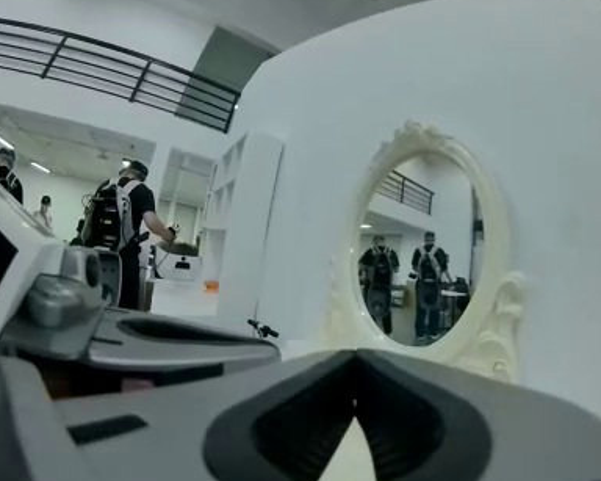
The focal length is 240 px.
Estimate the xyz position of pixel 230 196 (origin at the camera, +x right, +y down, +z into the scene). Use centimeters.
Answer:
(-45.0, -27.5, 152.0)

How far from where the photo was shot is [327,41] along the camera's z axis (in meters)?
1.369

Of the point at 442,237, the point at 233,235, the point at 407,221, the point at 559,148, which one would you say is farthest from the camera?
the point at 233,235

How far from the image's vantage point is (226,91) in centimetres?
352.4

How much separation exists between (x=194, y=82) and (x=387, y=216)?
408.7 cm

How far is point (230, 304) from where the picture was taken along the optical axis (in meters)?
1.412

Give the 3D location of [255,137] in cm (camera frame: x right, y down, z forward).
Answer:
(-30.1, -64.7, 144.9)

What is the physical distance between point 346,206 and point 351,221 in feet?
0.219

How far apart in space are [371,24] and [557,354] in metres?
1.604

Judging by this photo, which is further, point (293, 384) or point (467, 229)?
point (467, 229)

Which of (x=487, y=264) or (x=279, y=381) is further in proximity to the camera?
(x=487, y=264)

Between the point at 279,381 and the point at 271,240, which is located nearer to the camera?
the point at 279,381

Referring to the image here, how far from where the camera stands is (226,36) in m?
3.498

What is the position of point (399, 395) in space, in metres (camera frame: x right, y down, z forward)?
(0.033, 0.057, 0.071)

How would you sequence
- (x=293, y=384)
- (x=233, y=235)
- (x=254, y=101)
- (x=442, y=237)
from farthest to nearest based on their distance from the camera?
(x=254, y=101) → (x=233, y=235) → (x=442, y=237) → (x=293, y=384)

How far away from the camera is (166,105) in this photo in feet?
10.543

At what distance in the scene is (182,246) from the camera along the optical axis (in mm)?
2705

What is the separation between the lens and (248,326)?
1.454 meters

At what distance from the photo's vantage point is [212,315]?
1.369m

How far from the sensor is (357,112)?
3.007 ft

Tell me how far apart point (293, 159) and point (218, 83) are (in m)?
3.215

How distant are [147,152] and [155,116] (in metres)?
0.584

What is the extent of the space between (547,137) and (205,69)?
4.577 metres
